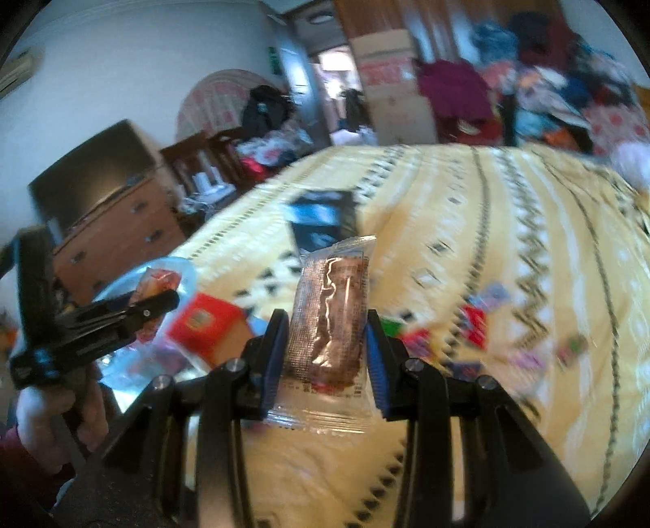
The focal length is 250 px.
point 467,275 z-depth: 40.4 centimeters
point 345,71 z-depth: 351.2 centimeters
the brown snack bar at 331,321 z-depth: 11.0 centimeters
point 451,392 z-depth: 6.7 centimeters
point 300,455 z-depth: 23.8 centimeters
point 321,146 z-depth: 243.8 centimeters
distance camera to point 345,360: 10.1 centimeters
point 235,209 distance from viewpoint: 92.3 centimeters
